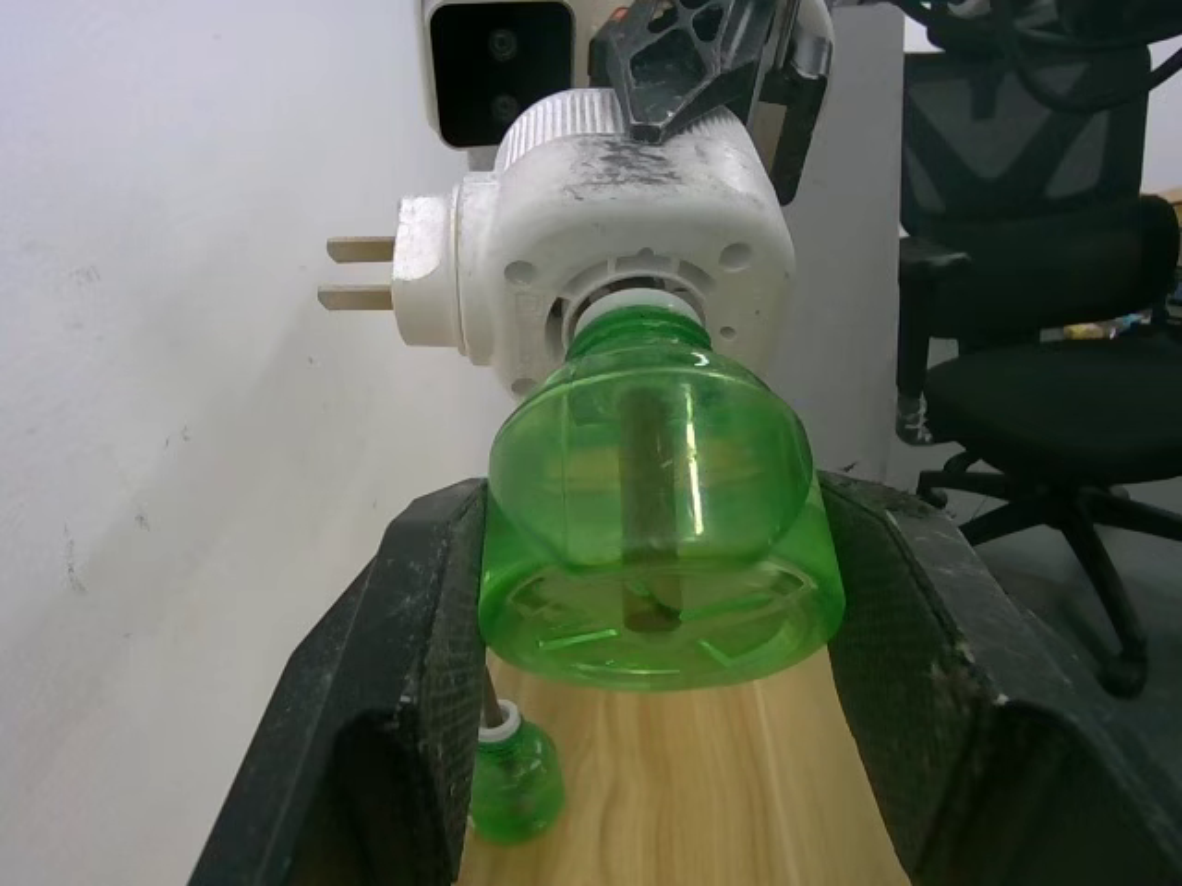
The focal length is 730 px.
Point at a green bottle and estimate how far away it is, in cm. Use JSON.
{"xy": [658, 545], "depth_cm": 7.4}
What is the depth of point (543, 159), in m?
0.110
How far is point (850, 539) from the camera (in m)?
0.085
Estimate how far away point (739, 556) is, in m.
0.074
